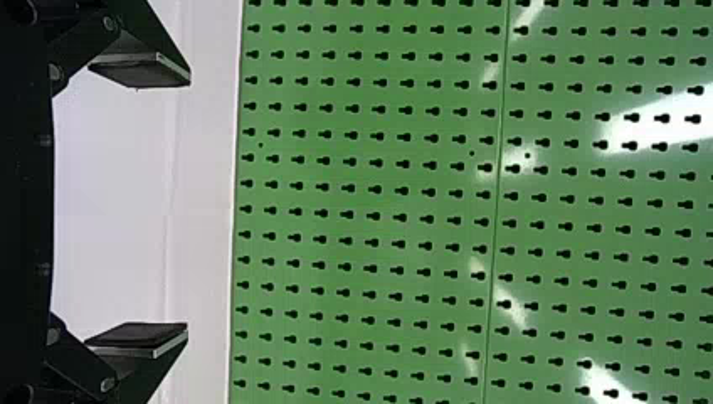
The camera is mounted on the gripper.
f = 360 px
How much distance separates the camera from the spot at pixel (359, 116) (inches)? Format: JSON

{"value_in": 27.0}

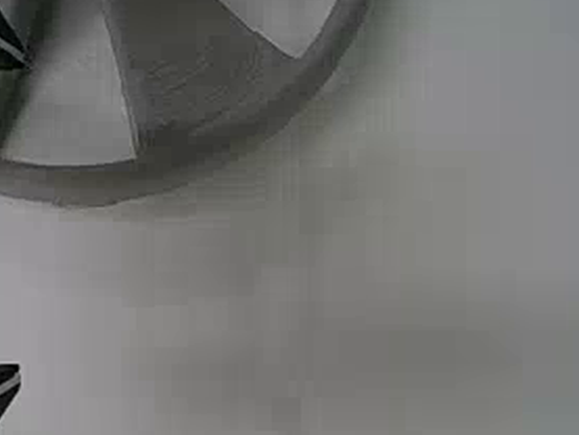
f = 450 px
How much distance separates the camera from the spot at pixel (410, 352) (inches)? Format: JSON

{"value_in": 9.6}

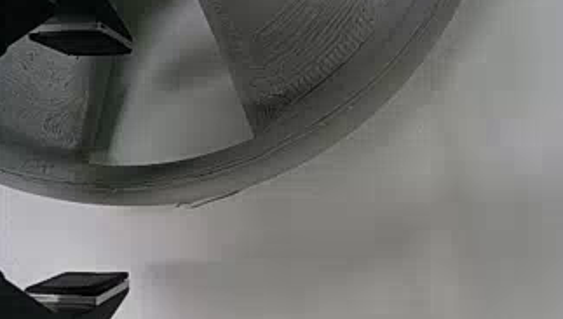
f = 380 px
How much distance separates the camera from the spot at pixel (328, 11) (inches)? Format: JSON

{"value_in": 6.6}

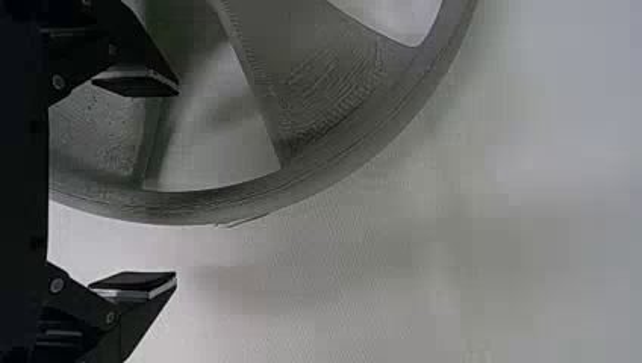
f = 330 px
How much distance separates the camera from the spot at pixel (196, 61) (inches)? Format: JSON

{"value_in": 7.2}

